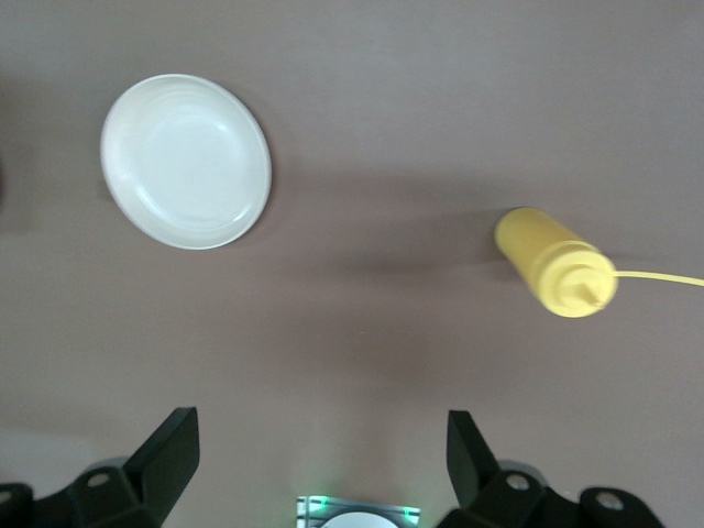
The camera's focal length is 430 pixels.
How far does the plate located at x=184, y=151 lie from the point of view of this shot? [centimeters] 50.2 centimeters
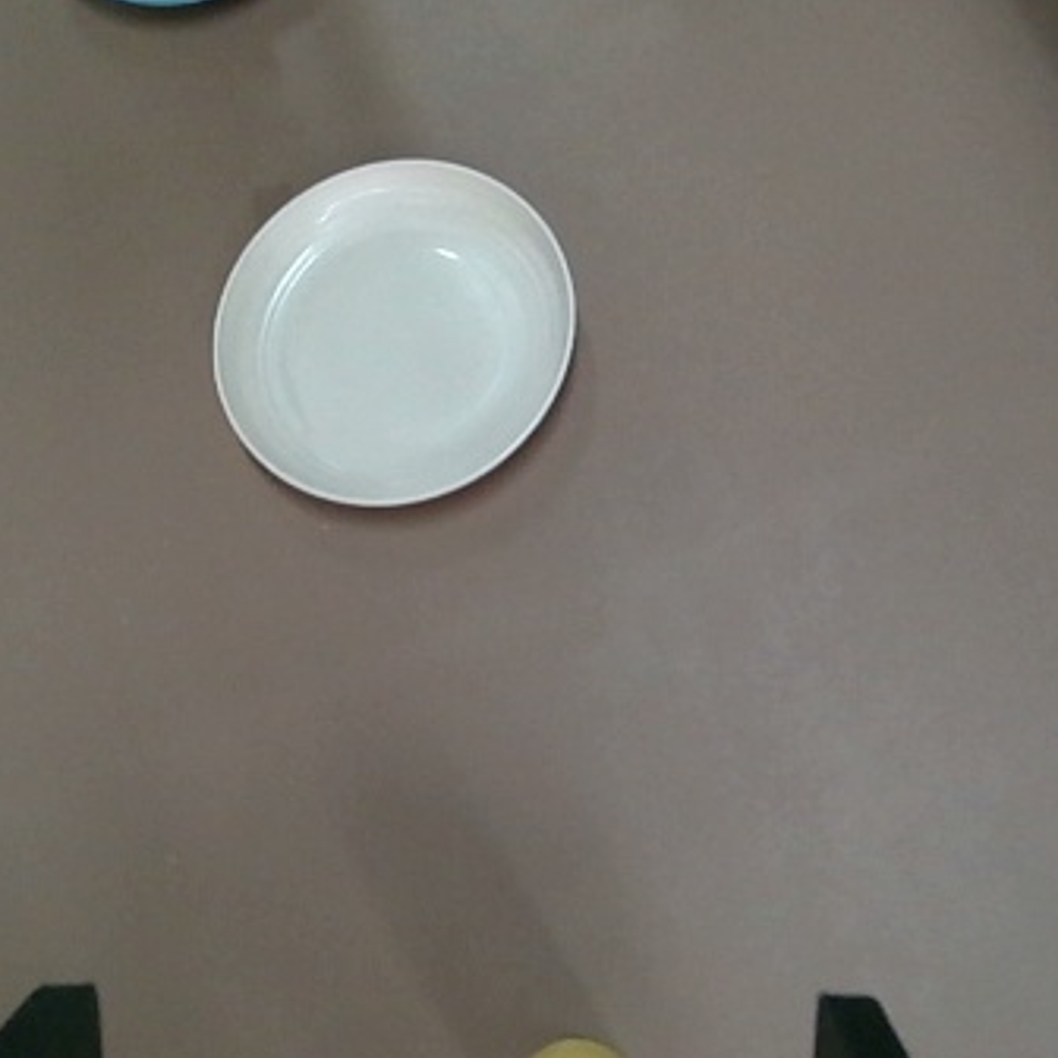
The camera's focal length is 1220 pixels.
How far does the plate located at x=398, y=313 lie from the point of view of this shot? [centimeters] 66.9 centimeters
